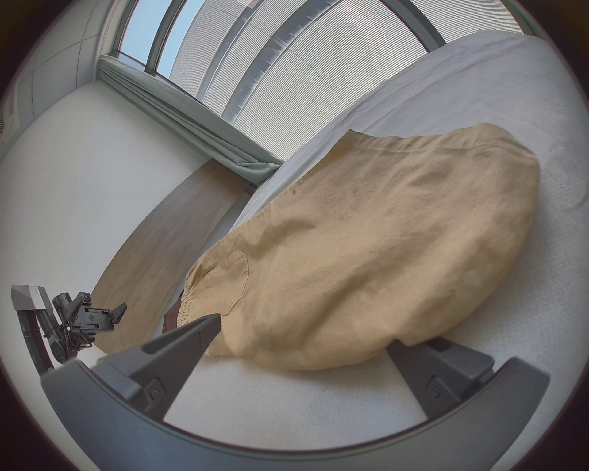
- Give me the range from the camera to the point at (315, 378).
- In camera coordinates, the point at (315, 378) has a depth of 0.075 metres.
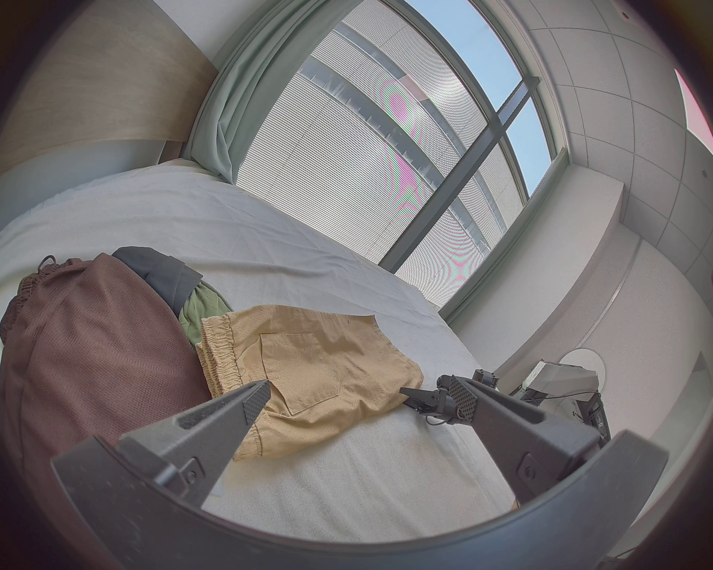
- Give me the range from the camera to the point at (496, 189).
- In camera coordinates, the point at (496, 189) has a depth of 1.491 metres.
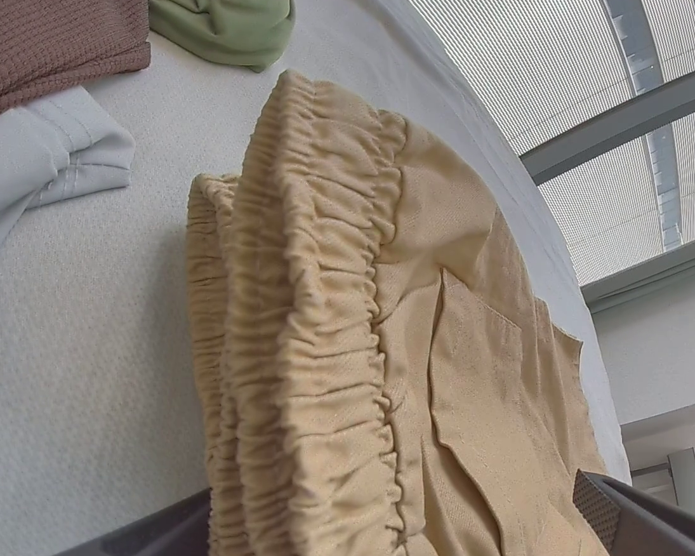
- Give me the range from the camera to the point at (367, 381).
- In camera coordinates, the point at (367, 381) has a depth of 0.061 metres.
